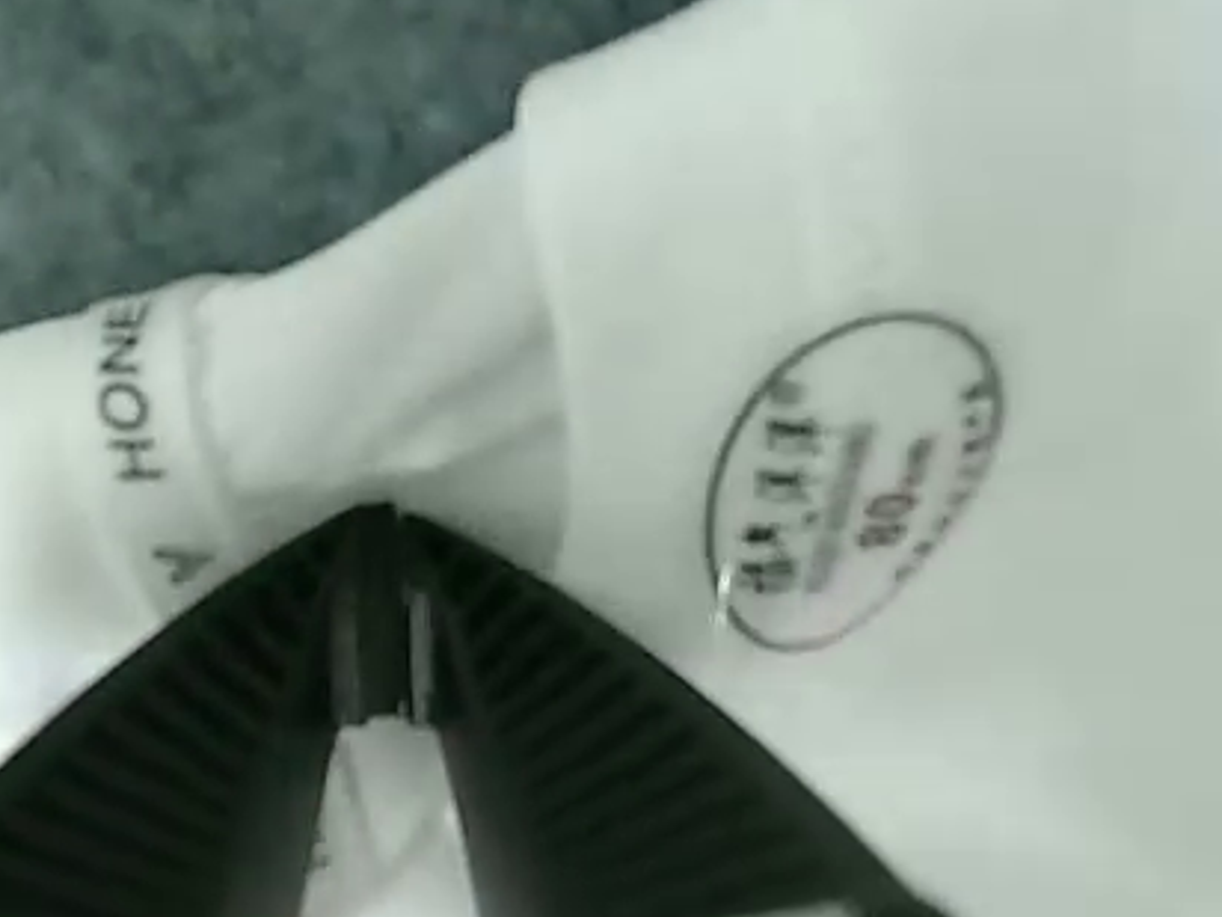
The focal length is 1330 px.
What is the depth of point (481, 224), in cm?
10.4
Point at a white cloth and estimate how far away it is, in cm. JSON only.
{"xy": [920, 321], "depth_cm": 10.5}
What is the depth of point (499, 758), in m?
0.10
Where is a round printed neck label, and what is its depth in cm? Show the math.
Location: (787, 544)
Edge pixels: (730, 624), (954, 325)
Apparent span = sqrt((954 - 730)^2 + (624 - 325)^2) = 374 px
Actual span: about 3.2 cm
Depth = focal length * actual span / apparent span = 1330 * 3.2 / 374 = 11.4 cm
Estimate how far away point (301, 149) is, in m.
0.11
